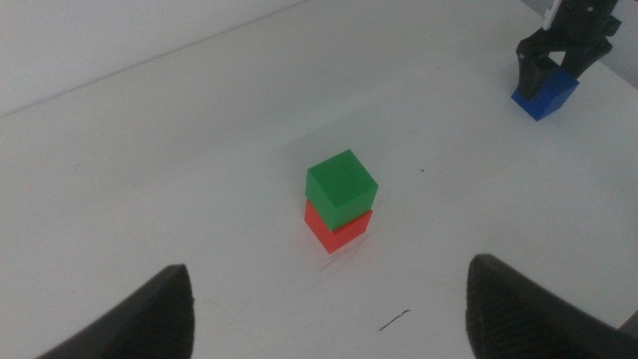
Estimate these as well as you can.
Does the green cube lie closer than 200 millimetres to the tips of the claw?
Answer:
no
